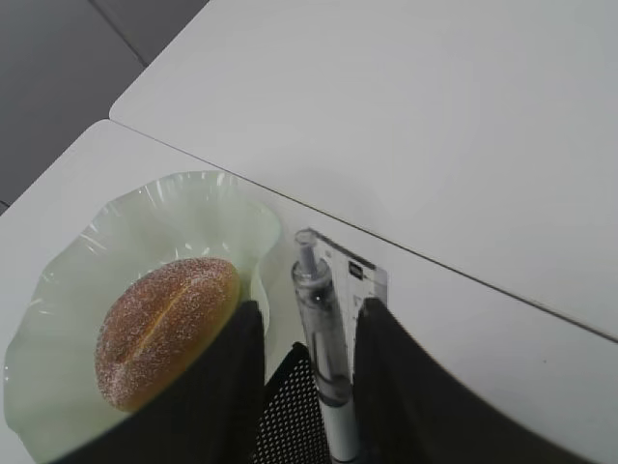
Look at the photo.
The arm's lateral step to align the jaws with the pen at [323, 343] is 4 mm right.
